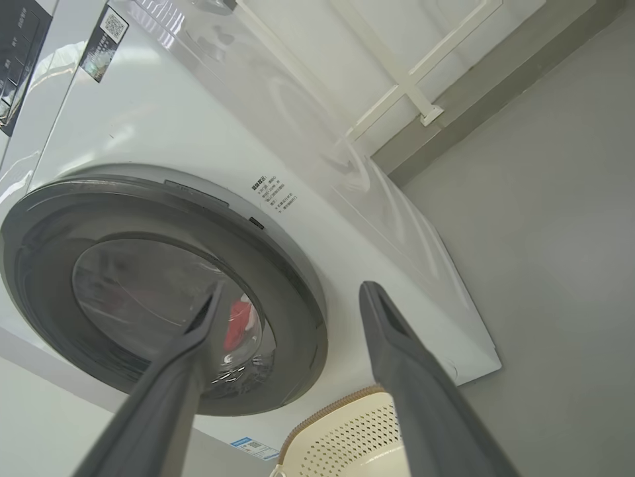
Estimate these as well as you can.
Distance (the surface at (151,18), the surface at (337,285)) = 0.360 m
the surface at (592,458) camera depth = 0.397 m
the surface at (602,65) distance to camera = 0.862 m
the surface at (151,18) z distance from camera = 0.314 m
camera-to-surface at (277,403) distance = 0.534 m
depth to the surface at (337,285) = 0.440 m
